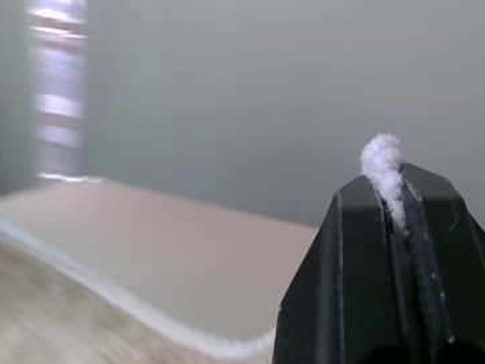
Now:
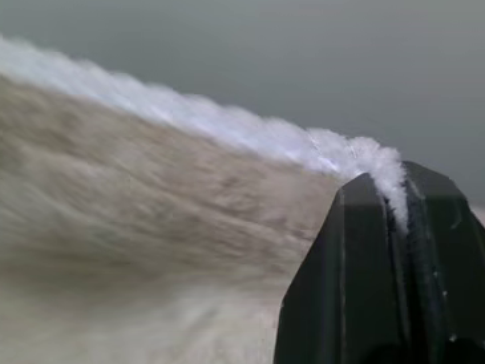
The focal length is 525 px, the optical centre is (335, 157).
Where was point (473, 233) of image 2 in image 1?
on the gripper
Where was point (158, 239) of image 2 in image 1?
hidden
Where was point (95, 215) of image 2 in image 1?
hidden
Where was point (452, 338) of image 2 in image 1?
on the gripper
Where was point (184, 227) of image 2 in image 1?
hidden
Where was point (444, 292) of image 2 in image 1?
on the gripper
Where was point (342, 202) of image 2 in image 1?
on the gripper
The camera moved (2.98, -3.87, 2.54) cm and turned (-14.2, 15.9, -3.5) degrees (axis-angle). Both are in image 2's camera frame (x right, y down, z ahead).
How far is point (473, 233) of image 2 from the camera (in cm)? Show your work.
Match in image 1: it moves with the camera, so can't triangulate
Estimated depth ≈ 7.3 cm
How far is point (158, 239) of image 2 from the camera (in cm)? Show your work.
Match in image 1: hidden, so can't triangulate
Estimated depth ≈ 12.9 cm
